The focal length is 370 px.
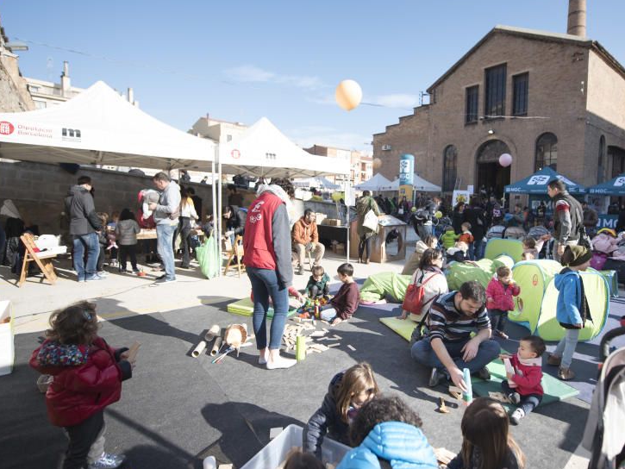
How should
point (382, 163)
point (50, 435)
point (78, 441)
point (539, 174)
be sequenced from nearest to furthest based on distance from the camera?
1. point (78, 441)
2. point (50, 435)
3. point (539, 174)
4. point (382, 163)

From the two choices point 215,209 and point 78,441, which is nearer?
point 78,441

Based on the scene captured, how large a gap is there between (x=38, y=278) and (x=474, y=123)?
22.7 m

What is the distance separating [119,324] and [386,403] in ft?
15.1

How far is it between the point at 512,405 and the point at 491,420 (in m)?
1.56

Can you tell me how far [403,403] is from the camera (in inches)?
65.2

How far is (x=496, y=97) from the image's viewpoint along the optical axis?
21572 millimetres

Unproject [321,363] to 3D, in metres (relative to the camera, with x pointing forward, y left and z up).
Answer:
(4.04, -0.12, -1.38)

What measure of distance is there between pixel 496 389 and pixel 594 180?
67.2 feet

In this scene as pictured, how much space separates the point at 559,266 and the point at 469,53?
2254 cm

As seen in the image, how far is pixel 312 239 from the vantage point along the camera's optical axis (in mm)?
8378

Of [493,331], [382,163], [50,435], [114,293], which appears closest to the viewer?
[50,435]

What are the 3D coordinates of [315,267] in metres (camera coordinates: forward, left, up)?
(6.03, -0.07, -0.53)

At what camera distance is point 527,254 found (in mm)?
5932

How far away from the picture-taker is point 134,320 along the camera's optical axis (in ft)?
17.8

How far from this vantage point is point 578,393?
3.24m

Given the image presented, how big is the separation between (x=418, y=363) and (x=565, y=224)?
3.67 meters

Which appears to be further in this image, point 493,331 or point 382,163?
point 382,163

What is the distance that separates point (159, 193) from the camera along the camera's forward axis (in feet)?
27.4

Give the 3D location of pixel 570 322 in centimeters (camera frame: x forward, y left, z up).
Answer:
(347, -259, -89)

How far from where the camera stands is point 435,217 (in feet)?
42.1

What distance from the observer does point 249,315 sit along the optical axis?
554 centimetres

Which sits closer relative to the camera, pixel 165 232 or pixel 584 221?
pixel 165 232
